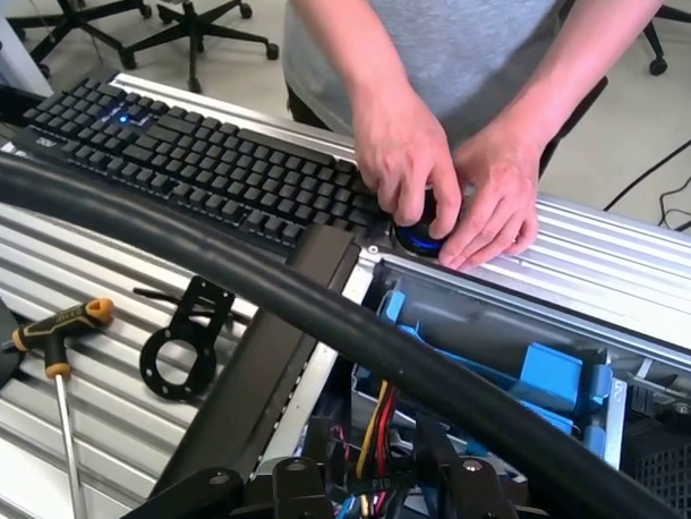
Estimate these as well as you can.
[request] Using depth, how far is the point at (x=76, y=158) from the blue-lit knob near (x=420, y=237)?
[reply] Measured point to point, the point at (x=76, y=158) and the blue-lit knob near (x=420, y=237) are 384 millimetres apart.
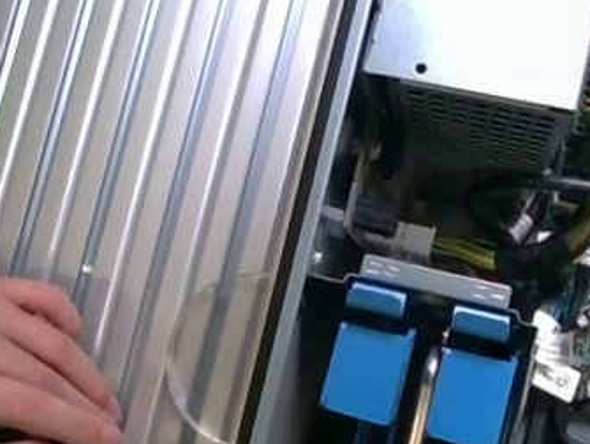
[request] Using depth, how far is the point at (x=203, y=370) from the point at (x=506, y=263)?
[reply] Measured point to point, the point at (x=203, y=370) and the point at (x=506, y=263) are 188 millimetres apart.
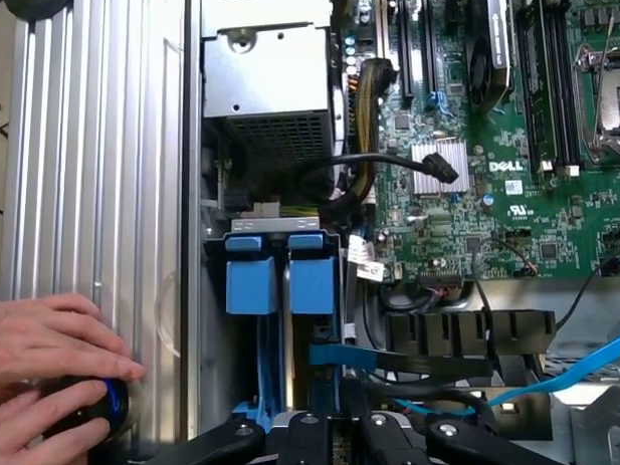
[request] Using depth, how far is the disk near (x=312, y=286) from the point at (x=366, y=109)?
[reply] Measured point to point, the disk near (x=312, y=286) and the point at (x=366, y=109) are 132 millimetres apart.
